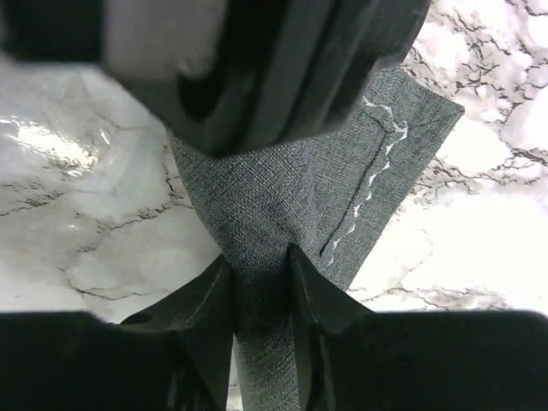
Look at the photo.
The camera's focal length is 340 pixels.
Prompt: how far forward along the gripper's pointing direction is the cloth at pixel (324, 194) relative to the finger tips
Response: About 0.027 metres, forward only.

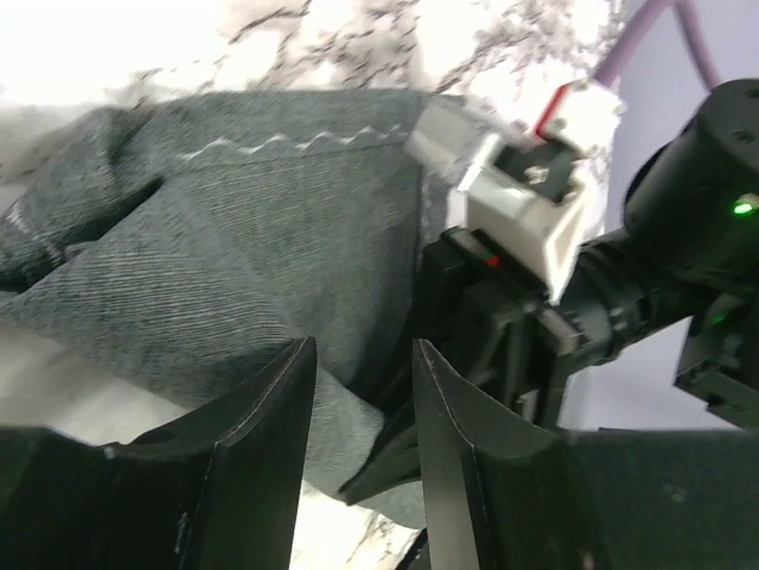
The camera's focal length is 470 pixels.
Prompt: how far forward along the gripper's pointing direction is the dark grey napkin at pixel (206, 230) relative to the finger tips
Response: About 0.018 metres, forward only.

